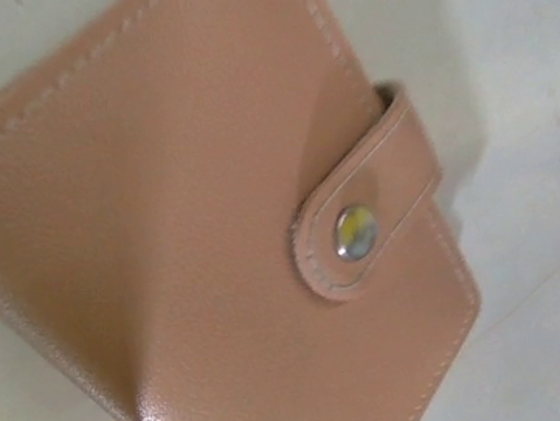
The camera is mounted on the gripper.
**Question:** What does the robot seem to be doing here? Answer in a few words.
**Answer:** Approaching or inspecting a wallet

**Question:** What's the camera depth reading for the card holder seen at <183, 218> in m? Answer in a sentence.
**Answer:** The depth at the card holder seen at <183, 218> is 0.092 metres.

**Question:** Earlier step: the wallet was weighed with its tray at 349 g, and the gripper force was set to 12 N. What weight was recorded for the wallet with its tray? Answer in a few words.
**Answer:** 349 g

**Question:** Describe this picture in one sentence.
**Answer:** A close-up shows a pinkish-tan, leather-look wallet with pale stitching and a strap closed by a shiny snap, lying on a pale surface.

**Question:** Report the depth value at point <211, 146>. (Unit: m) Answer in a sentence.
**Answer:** Seen from the camera, point <211, 146> lies at a depth of 0.093 metres.

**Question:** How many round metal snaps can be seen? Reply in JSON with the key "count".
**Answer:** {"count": 1}

